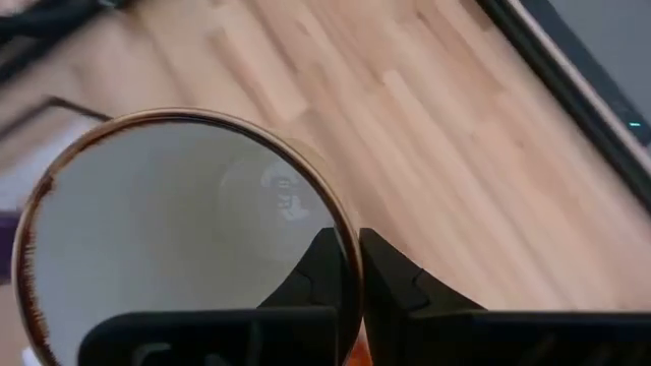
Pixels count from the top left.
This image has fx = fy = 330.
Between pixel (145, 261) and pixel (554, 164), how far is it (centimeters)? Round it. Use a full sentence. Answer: Between pixel (554, 164) and pixel (145, 261), the distance is 44 centimeters.
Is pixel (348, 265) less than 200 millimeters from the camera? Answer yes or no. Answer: Yes.
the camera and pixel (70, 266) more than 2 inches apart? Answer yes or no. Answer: Yes.
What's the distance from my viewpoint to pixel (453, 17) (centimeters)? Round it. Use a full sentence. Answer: From the viewpoint of this photo, pixel (453, 17) is 42 centimeters away.
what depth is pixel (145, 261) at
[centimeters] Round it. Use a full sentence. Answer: Pixel (145, 261) has a depth from the camera of 13 centimeters.
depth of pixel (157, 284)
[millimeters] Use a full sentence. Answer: The camera is separated from pixel (157, 284) by 133 millimeters.
